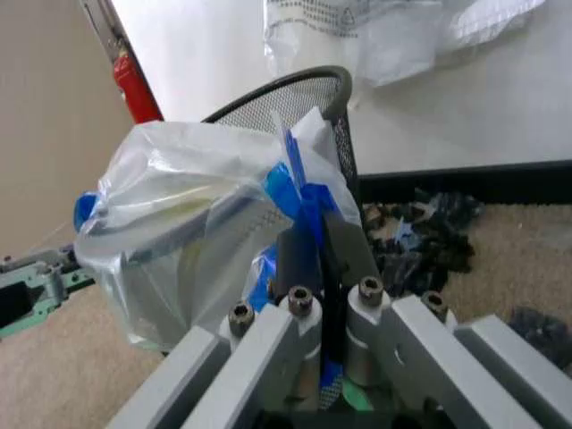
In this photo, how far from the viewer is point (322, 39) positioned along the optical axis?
34.4cm

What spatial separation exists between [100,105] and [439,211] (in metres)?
2.22

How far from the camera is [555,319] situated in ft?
0.98

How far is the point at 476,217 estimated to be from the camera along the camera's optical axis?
1.444ft

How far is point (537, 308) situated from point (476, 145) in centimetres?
19.2

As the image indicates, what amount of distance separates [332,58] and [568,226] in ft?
1.11

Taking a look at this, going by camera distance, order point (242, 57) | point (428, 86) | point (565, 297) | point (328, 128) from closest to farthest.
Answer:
point (328, 128), point (565, 297), point (428, 86), point (242, 57)

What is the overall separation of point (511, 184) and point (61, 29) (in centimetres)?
236.7

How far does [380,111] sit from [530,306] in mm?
295

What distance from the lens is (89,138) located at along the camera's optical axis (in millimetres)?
1953

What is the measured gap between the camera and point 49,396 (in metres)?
0.64

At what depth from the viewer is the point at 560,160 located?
14.83 inches

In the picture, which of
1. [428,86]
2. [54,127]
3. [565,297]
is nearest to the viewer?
[565,297]

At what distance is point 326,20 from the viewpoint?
0.34 meters

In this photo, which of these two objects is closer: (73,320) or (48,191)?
(73,320)

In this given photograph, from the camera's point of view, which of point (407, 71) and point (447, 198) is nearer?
point (407, 71)

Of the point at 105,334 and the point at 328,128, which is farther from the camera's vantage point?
the point at 105,334

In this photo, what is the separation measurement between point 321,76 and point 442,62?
242mm

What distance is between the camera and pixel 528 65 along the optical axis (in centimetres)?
35.4

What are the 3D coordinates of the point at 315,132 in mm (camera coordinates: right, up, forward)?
(18, 35, 162)

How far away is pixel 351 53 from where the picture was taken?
0.36 metres

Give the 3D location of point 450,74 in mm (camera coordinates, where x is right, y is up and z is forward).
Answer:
(237, 149, 407)

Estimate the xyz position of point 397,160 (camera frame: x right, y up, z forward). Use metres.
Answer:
(0.204, 0.074, 0.518)
